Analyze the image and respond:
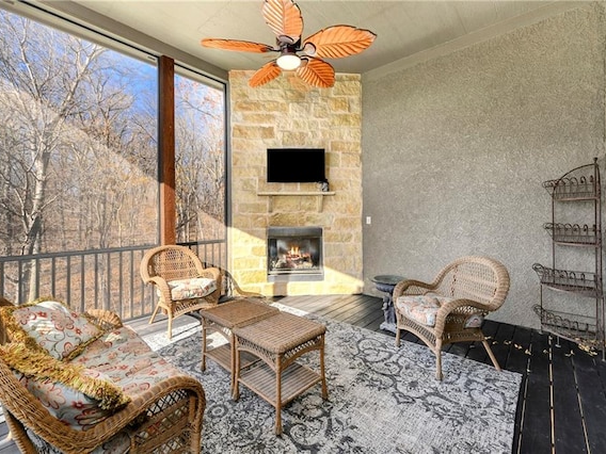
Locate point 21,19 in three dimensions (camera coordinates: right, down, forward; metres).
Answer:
(-2.57, -1.89, 2.56)

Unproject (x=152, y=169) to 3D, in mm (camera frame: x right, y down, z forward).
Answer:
(-1838, -691, 3472)

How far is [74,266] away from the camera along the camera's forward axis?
2982 millimetres

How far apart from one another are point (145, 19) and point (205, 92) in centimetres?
114

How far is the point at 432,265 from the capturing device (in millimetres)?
3748

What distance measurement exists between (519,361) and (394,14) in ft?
11.3

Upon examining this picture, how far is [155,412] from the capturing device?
1191 mm

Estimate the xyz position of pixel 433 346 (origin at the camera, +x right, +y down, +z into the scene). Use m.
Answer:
(1.01, 0.94, 2.32)

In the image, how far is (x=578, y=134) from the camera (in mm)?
2875

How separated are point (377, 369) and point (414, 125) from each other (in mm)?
3033

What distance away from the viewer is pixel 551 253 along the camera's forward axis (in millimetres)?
3025

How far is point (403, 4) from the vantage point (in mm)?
2906

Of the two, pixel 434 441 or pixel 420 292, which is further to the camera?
pixel 420 292

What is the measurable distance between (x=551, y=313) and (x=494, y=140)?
6.13ft

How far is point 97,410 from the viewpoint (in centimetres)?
102

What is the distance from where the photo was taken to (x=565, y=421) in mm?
1777

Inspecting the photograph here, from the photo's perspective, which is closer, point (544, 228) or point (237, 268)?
point (544, 228)

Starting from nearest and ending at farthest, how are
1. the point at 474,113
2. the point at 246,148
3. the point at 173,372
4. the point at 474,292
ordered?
the point at 173,372 < the point at 474,292 < the point at 474,113 < the point at 246,148

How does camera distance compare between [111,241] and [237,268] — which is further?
[237,268]

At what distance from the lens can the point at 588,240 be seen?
2831mm

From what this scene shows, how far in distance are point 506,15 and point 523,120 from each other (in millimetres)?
1103

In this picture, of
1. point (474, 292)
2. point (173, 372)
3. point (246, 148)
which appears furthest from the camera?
point (246, 148)

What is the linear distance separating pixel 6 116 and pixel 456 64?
4.62 m
